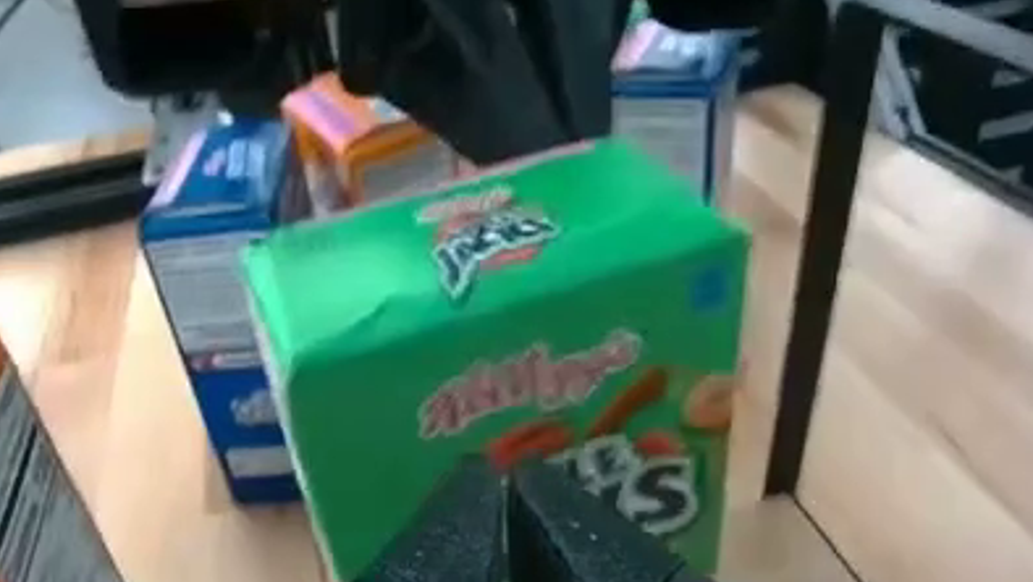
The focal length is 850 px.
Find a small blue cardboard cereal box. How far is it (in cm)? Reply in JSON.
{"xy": [234, 190], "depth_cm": 25.9}
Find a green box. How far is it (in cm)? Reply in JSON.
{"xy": [502, 318], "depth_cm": 11.7}
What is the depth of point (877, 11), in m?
0.157
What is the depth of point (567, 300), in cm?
11.9
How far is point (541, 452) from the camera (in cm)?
13.1
